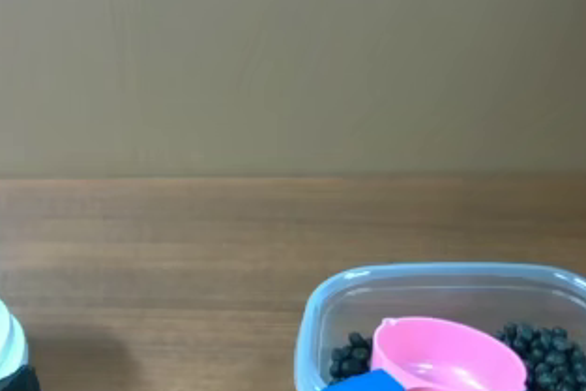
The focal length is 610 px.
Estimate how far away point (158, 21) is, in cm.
58.1
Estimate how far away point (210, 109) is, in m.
0.62
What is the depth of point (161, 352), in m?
0.40
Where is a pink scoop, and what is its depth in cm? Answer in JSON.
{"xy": [457, 371], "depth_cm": 32.1}
